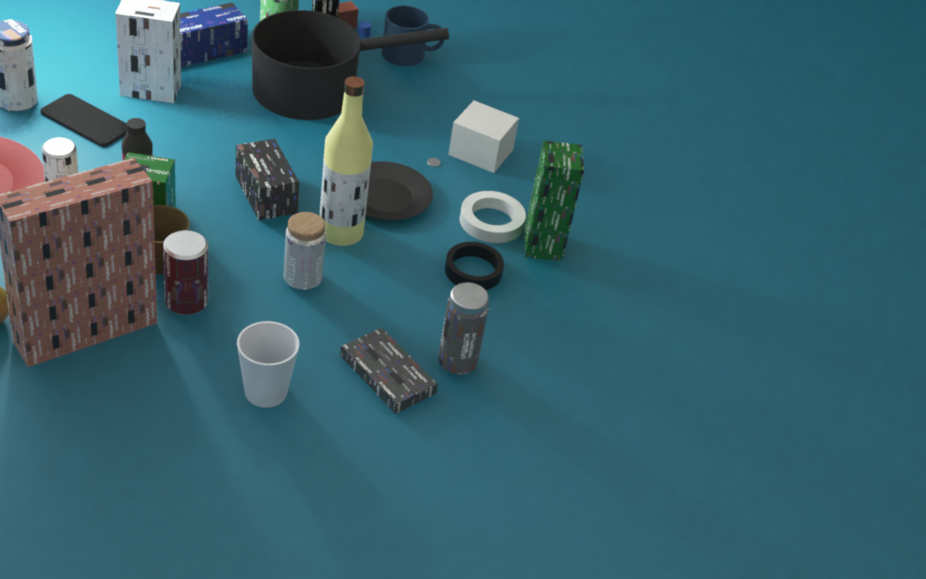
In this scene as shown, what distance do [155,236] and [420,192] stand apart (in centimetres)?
47.2

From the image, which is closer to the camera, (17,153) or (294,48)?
(17,153)

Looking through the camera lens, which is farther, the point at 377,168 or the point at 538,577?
the point at 377,168

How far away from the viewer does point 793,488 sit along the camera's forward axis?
6.387 feet

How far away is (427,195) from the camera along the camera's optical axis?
2.32 meters

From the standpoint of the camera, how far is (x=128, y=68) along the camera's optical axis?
2.40 meters

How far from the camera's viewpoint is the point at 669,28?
2.88 meters

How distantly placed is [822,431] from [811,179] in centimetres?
66.5

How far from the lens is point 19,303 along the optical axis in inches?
72.41

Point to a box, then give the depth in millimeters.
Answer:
(267, 179), 2207 millimeters

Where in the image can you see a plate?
(396, 191)

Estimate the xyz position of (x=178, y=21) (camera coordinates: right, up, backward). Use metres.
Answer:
(-0.512, 0.482, -2.379)

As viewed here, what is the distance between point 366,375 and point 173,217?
0.42m

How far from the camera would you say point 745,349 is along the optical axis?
7.075 feet

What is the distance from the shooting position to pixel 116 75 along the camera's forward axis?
2.48 m

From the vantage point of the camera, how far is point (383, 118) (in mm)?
2496

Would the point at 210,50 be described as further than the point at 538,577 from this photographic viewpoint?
Yes

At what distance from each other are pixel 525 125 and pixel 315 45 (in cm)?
43.8

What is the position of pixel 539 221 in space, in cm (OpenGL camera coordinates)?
(12.7, 11.4, -219.9)
